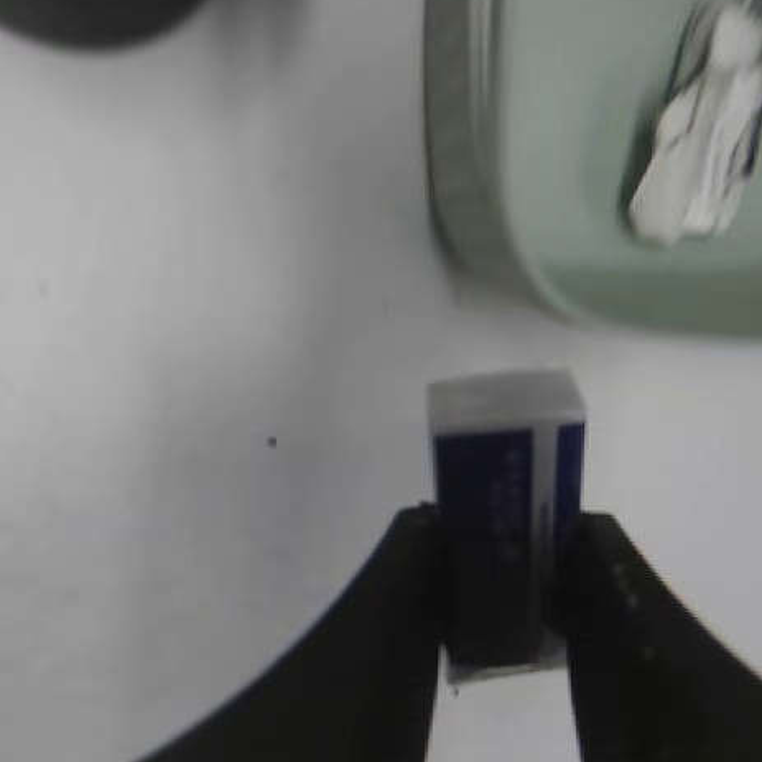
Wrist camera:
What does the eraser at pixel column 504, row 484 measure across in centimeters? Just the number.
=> 1.7
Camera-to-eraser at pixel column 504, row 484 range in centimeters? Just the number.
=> 10.5
